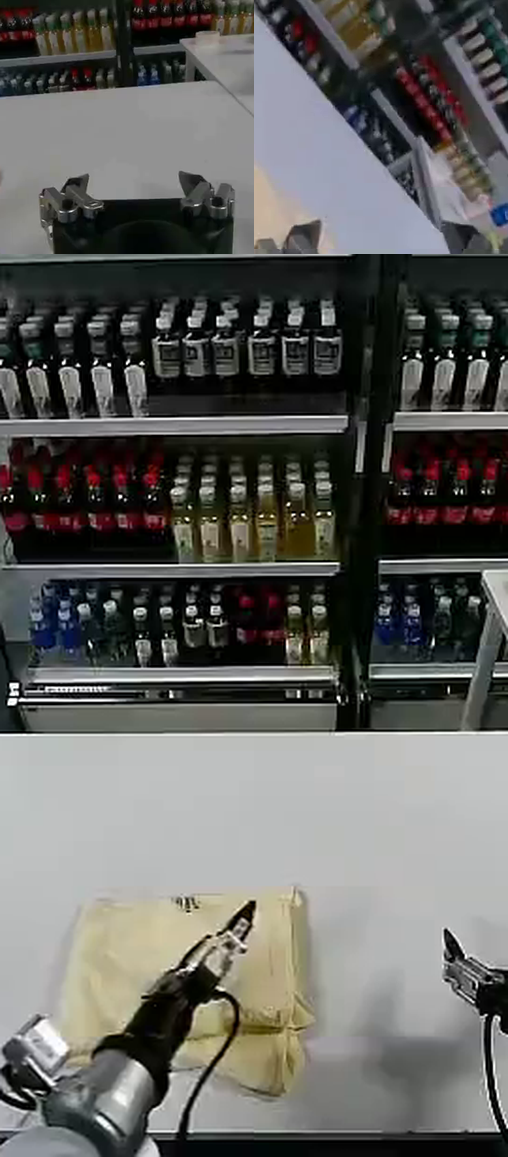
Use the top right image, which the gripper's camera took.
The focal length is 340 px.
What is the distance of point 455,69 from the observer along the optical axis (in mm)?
1705

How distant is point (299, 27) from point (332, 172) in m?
0.99

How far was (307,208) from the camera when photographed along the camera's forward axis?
377mm

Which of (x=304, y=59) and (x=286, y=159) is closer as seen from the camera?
(x=286, y=159)

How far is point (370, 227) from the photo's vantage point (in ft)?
1.62

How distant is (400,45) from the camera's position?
4.260 ft

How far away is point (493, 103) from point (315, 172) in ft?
4.16

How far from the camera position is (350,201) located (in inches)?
19.09

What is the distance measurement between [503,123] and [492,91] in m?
0.19

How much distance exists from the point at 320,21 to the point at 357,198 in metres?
0.92

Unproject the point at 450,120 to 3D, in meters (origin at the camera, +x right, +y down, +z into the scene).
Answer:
(0.311, -0.025, 1.545)

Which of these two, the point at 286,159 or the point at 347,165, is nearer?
the point at 286,159

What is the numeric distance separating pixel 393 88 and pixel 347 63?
234 mm

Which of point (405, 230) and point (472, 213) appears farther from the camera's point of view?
point (472, 213)

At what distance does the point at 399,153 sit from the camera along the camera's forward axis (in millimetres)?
1710

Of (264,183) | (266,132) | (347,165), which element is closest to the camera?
(264,183)

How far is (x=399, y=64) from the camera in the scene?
1.28 m

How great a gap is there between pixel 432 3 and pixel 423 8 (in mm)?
39

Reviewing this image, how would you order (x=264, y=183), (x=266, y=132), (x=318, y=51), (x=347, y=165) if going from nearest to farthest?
(x=264, y=183) < (x=266, y=132) < (x=347, y=165) < (x=318, y=51)

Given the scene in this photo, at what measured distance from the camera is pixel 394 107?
1.46 meters

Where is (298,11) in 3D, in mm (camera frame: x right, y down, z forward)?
(-343, -475, 1417)

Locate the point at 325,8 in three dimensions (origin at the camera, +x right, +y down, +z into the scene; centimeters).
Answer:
(-20.8, -43.6, 127.3)

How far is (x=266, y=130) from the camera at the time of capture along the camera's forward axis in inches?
15.45
